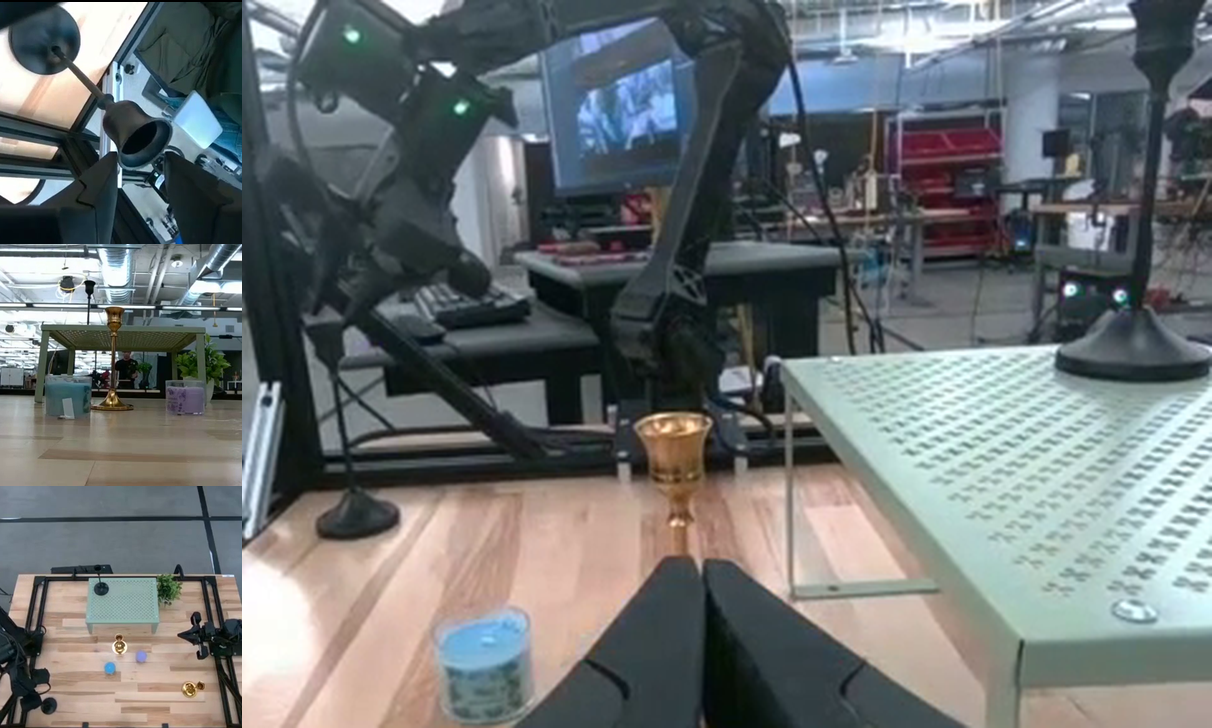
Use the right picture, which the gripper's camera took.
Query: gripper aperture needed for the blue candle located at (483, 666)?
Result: 45 millimetres
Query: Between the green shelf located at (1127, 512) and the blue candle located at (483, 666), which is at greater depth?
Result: the blue candle
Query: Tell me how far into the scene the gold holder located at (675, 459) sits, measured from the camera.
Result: 331 millimetres
